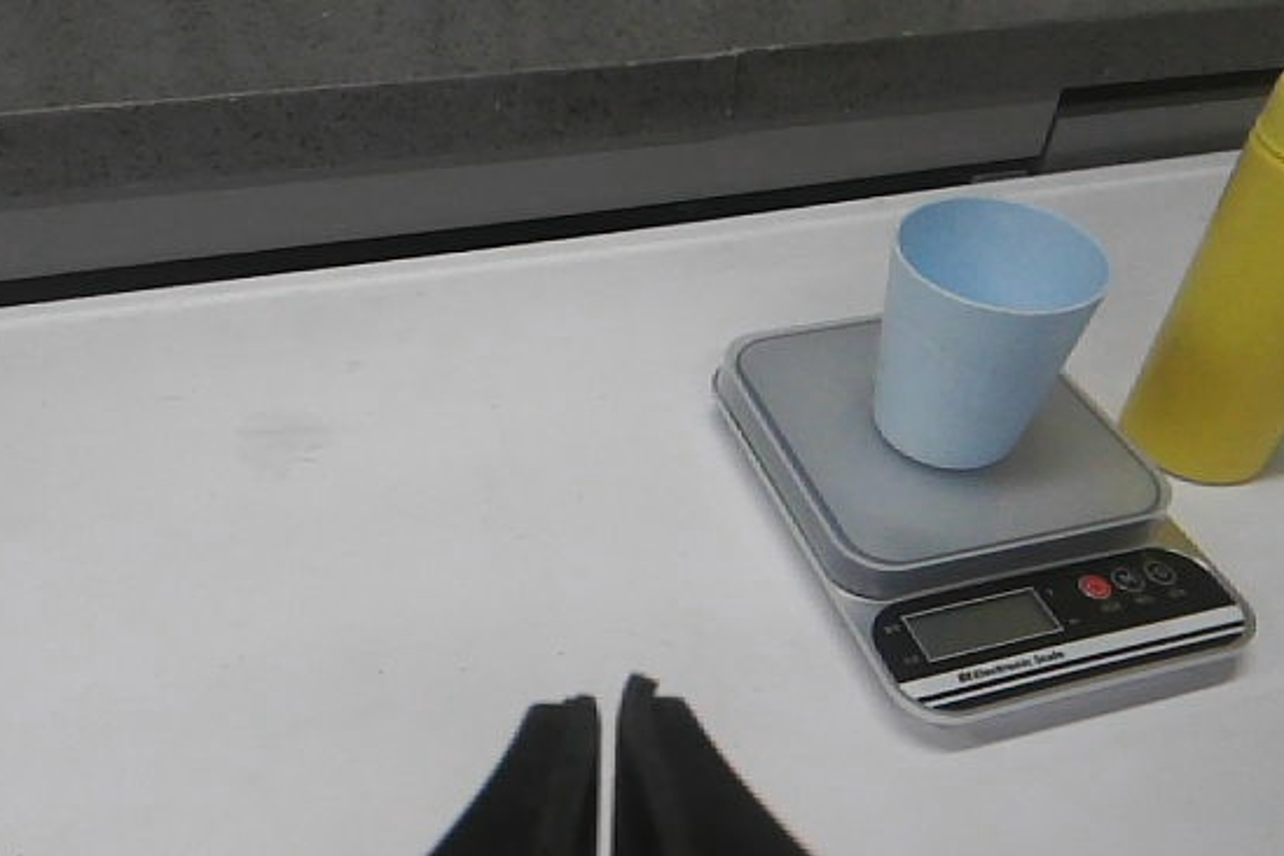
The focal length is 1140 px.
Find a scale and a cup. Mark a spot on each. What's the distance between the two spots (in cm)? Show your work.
Scale: pixel (978, 506), depth ≈ 43.6 cm
Cup: pixel (983, 326), depth ≈ 38.7 cm
Offset in the image plane ≈ 6.2 cm
Depth offset = 43.6 - 38.7 = 4.9 cm
Total distance = sqrt(offset in the image plane^2 + depth offset^2) = sqrt(6.2^2 + 4.9^2) = 7.9 cm
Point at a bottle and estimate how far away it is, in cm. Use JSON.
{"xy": [1257, 272], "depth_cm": 46.0}
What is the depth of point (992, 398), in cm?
41.4
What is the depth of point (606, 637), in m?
0.429
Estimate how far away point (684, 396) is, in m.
0.534
